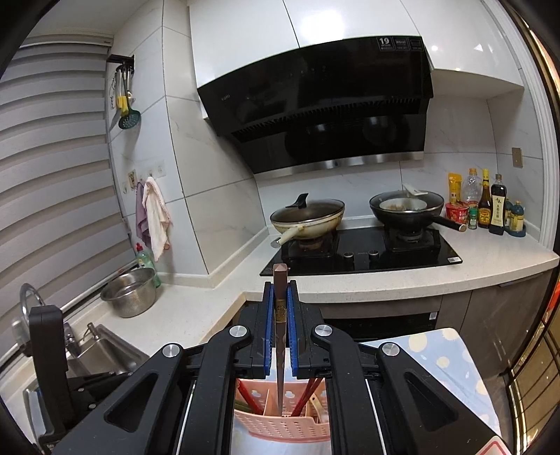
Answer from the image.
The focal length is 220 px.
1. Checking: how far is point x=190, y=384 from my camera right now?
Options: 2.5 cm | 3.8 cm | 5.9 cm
5.9 cm
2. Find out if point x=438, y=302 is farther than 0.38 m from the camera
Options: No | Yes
Yes
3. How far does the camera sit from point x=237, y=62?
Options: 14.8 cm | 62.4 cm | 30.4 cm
62.4 cm
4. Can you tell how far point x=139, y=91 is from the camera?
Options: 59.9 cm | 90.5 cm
59.9 cm
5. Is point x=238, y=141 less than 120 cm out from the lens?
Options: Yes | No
Yes
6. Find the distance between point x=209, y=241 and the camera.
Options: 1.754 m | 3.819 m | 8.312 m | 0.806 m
0.806 m
